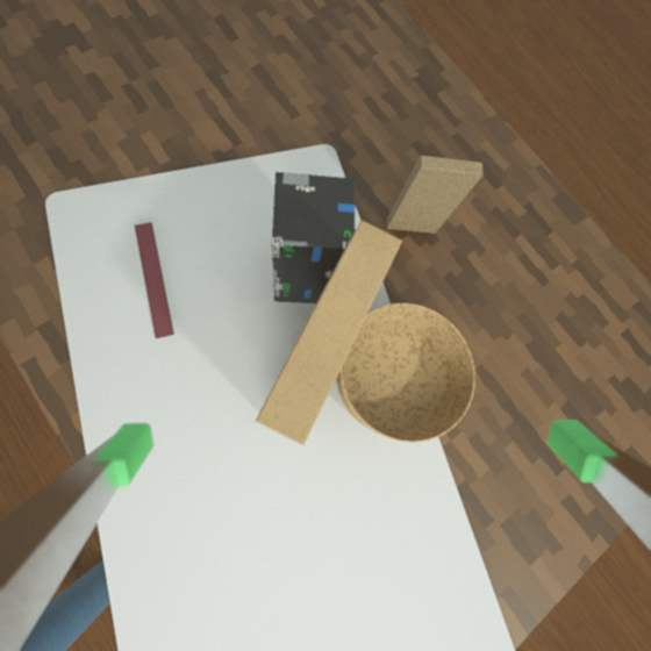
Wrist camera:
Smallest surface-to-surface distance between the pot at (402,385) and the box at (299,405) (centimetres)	0.4
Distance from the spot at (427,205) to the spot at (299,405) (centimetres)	26.9
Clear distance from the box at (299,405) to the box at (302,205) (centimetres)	1.0
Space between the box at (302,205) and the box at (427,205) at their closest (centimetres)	7.1
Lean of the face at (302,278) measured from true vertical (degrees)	0
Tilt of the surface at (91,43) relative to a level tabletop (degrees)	0
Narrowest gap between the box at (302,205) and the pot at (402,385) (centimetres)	3.4
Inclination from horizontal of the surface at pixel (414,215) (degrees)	90
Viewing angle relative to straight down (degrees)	16
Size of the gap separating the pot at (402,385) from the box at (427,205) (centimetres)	10.2
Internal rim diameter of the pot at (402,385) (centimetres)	11.6
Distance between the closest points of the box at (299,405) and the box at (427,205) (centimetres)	12.0
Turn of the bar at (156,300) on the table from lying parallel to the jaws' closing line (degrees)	75
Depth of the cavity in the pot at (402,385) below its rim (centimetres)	4.5
